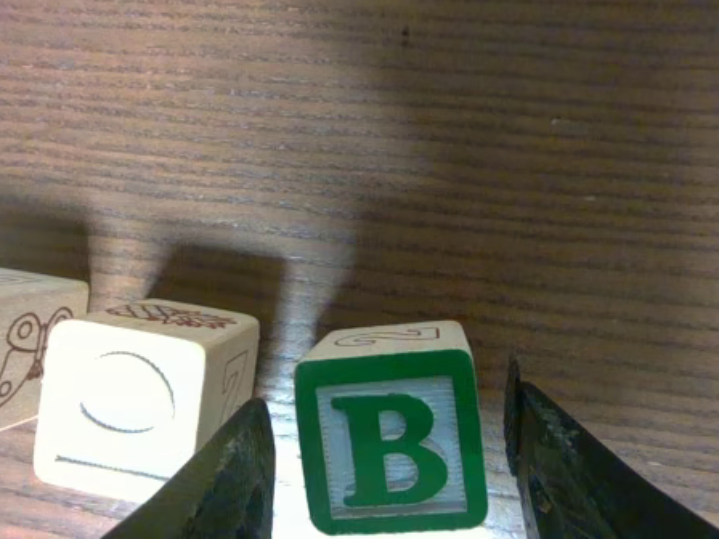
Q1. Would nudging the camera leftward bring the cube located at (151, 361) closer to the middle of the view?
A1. yes

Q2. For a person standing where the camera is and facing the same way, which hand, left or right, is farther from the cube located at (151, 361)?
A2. right

